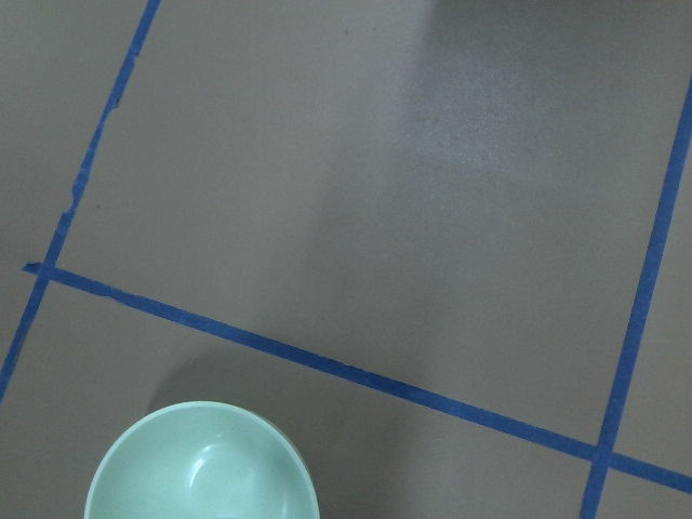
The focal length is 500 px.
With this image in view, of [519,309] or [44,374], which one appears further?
[44,374]

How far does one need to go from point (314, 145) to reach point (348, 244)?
0.076 meters

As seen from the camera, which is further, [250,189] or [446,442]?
[250,189]

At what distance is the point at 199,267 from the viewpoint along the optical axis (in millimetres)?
350

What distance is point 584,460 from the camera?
30.8 cm

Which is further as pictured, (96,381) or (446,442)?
(96,381)

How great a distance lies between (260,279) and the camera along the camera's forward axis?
344mm

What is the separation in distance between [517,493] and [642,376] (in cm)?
10.7

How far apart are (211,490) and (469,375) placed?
0.181 meters

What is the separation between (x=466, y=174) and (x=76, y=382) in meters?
0.305

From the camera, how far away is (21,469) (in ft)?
1.118

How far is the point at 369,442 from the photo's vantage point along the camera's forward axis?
1.055 ft

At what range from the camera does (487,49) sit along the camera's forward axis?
35.3 centimetres

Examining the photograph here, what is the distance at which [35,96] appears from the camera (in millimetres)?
383

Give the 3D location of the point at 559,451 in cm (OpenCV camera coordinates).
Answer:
(13.2, 12.0, 31.0)

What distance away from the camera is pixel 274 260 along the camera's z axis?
1.133 ft

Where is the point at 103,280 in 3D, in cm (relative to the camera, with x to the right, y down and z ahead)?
(-17.3, 1.6, 35.5)

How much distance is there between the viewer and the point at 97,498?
0.939 feet

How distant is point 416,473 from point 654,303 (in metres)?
0.186

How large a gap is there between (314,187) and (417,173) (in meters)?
0.073

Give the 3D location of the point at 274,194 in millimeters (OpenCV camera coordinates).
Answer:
(-52, -45, 352)
